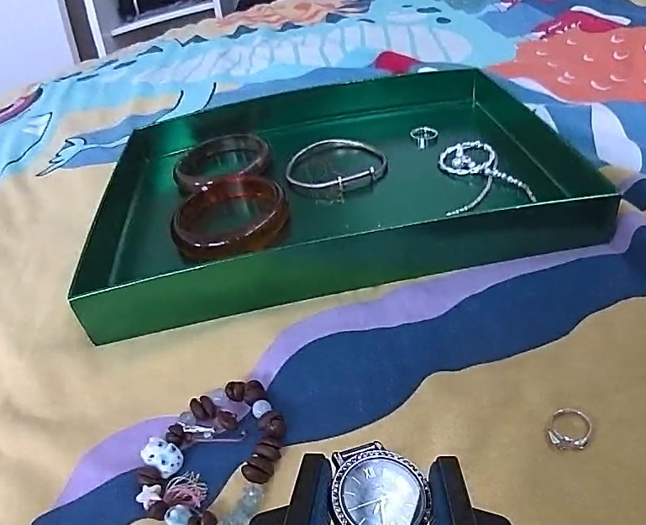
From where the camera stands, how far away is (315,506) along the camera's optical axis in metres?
0.092

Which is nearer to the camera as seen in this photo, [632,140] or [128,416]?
[128,416]

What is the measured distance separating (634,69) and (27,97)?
95.6 centimetres

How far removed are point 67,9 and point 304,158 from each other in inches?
73.31

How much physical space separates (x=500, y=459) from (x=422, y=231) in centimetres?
11.5

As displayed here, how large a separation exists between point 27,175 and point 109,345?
12.96 inches

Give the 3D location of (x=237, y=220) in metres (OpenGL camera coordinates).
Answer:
(-0.054, 0.027, -0.325)

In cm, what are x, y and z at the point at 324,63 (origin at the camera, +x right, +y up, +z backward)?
(-0.2, 22.3, -54.9)

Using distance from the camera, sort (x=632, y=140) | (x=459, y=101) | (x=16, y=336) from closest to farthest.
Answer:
(x=16, y=336)
(x=632, y=140)
(x=459, y=101)

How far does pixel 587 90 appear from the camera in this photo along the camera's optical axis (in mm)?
403

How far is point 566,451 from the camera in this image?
174mm

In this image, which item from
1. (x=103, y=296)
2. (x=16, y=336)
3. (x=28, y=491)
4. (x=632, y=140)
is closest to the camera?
(x=28, y=491)

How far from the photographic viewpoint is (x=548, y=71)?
45.6cm

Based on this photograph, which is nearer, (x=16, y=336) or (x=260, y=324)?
(x=260, y=324)

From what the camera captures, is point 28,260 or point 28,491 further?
point 28,260

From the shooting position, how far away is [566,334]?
220mm

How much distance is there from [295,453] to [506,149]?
0.896 ft

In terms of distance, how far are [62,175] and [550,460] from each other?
468 mm

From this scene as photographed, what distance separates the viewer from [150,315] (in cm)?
25.3

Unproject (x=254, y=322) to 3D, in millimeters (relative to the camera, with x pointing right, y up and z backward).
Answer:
(-34, -29, -251)

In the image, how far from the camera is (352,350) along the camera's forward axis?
224mm

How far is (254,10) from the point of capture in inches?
40.46

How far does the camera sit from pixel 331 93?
1.380ft
